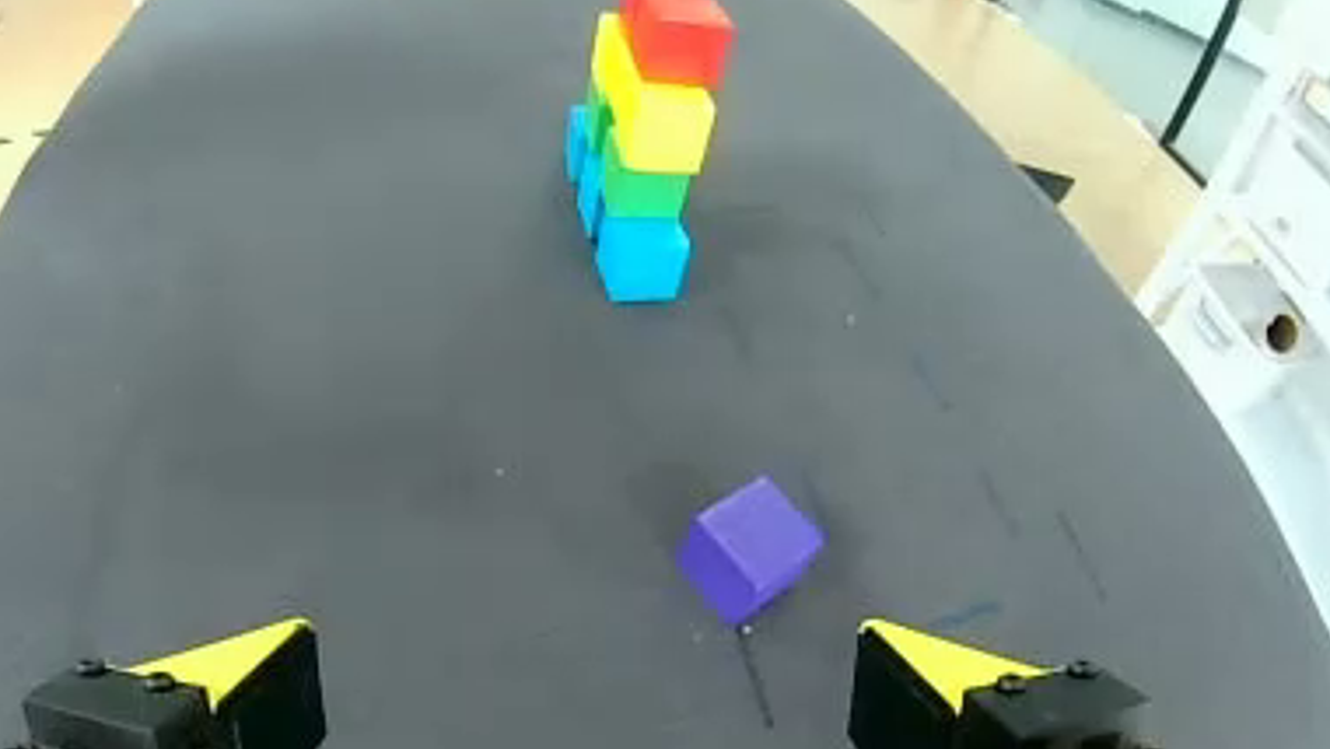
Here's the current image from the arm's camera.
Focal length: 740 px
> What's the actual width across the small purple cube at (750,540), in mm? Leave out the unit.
40
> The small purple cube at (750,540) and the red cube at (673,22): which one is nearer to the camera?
small purple cube
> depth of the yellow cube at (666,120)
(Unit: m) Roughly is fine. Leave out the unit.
0.27
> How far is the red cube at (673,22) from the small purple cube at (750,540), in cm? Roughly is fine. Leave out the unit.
18
